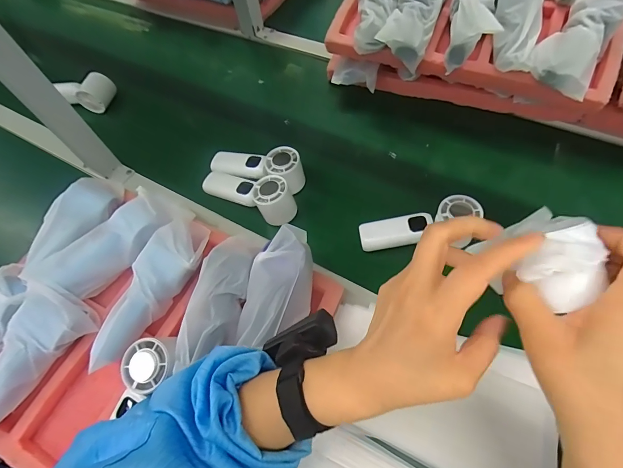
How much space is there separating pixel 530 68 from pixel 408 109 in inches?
7.53

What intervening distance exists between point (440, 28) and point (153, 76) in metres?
0.642

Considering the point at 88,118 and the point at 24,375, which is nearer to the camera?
the point at 24,375

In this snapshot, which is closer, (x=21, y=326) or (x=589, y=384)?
(x=589, y=384)

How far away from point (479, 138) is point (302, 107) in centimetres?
39.8

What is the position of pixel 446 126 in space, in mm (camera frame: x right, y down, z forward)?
(242, -193, 609)

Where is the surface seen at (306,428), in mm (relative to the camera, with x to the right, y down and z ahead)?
(-4, 152, 265)

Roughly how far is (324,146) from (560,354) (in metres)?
0.480

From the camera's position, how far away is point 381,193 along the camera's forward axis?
633 millimetres

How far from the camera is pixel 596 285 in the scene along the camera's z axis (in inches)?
8.61

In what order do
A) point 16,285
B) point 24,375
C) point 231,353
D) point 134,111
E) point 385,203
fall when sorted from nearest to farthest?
1. point 231,353
2. point 24,375
3. point 16,285
4. point 385,203
5. point 134,111

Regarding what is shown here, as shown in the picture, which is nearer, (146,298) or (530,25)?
(146,298)

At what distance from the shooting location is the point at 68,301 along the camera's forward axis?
0.404 meters

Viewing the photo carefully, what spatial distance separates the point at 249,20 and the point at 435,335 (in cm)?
74.8

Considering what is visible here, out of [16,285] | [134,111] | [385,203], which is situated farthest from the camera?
[134,111]

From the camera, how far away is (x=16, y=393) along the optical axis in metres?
0.376

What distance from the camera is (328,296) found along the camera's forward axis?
0.415m

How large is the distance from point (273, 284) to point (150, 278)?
0.154m

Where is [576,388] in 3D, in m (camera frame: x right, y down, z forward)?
(0.159, 0.093, 0.204)

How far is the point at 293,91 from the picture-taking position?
0.800 meters

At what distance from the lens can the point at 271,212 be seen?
19.47 inches

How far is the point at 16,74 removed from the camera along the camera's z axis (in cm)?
40.7

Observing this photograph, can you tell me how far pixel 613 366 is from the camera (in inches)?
7.78
